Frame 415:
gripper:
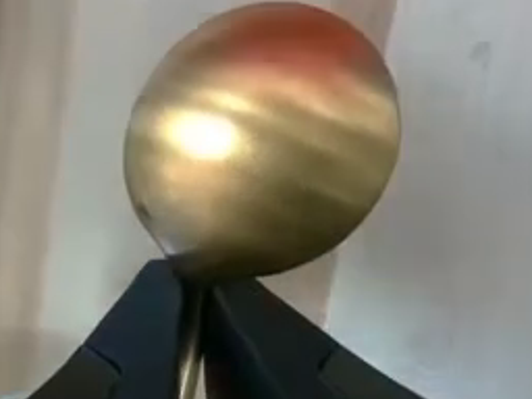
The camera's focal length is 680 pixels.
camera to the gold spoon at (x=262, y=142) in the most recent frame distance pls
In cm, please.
9.4 cm

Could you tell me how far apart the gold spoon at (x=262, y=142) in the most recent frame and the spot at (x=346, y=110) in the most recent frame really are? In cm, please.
1.2 cm

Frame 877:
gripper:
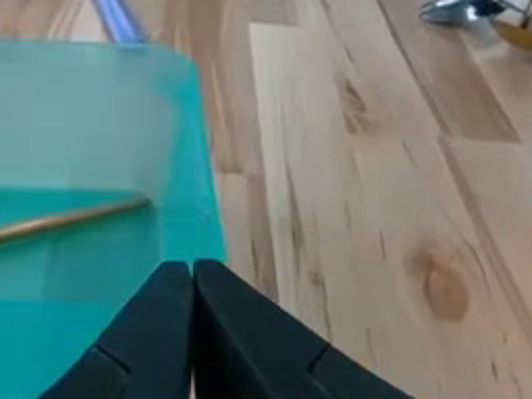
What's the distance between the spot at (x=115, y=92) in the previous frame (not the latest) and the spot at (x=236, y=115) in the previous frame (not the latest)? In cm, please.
4.8 cm

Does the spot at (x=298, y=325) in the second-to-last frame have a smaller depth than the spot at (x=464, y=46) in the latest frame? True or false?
True

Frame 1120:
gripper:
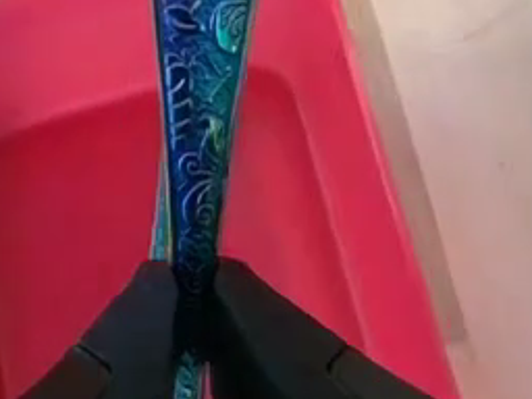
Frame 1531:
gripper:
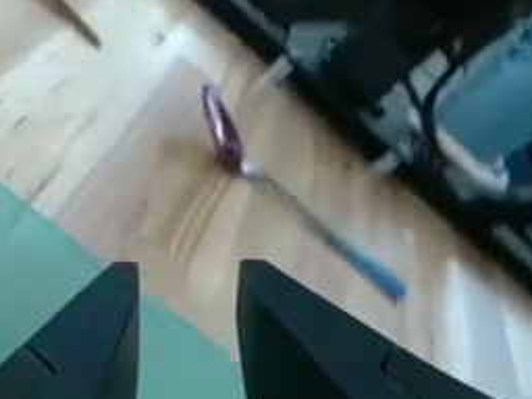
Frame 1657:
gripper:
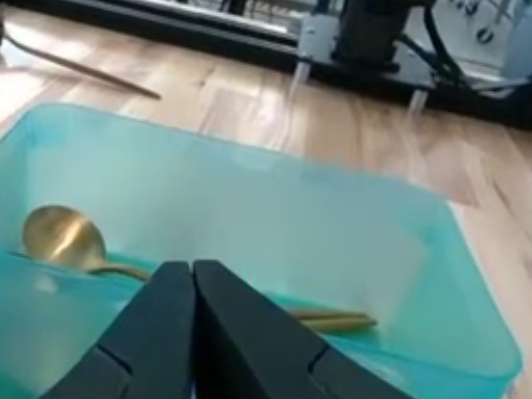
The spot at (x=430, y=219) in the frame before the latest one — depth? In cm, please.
54.5 cm

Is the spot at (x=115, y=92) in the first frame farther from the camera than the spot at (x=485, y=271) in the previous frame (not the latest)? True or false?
False

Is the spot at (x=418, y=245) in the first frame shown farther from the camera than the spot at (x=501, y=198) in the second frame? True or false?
False

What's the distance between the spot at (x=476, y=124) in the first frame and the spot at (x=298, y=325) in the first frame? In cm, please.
6.2 cm

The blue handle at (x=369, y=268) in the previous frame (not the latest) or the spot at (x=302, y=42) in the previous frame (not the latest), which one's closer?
The blue handle at (x=369, y=268) in the previous frame (not the latest)

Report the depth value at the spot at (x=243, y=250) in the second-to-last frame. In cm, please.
33.9 cm

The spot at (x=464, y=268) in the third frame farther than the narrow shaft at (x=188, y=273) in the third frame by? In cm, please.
9.8 cm

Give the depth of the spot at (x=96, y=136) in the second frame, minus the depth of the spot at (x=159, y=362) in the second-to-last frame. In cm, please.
8.9 cm

